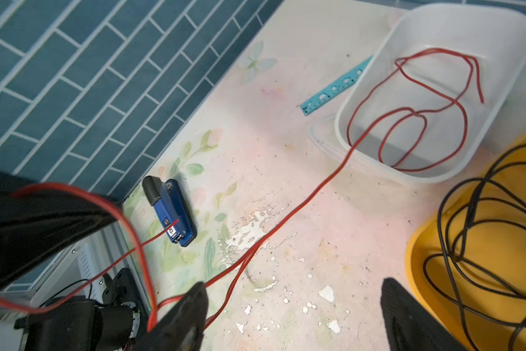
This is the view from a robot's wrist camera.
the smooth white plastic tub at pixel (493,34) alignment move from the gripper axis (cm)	right 28; up 11
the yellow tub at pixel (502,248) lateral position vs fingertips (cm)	right 24
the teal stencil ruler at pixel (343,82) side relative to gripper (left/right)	right
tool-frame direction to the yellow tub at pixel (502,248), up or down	down
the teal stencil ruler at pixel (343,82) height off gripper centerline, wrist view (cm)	up 3
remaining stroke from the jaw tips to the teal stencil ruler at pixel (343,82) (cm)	37
